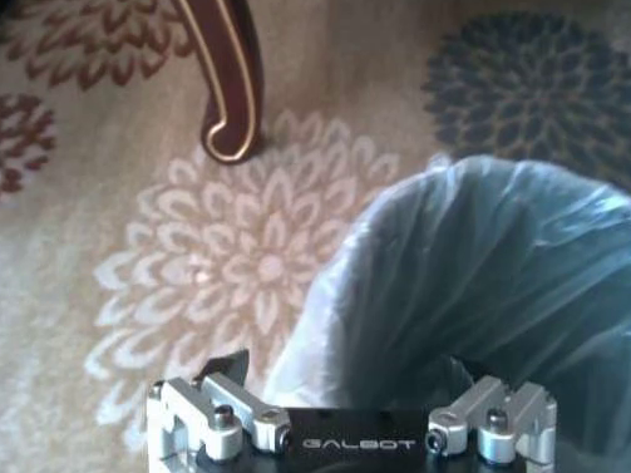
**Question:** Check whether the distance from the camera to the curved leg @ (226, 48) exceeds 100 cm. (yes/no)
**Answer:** no

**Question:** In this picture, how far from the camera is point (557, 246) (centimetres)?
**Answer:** 25.2 cm

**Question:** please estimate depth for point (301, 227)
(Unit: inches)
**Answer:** 22.4 in

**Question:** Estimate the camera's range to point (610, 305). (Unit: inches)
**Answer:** 9.9 in

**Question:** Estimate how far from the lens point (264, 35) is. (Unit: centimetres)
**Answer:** 76.8 cm

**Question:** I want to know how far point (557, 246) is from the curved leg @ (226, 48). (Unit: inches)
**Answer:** 16.3 in

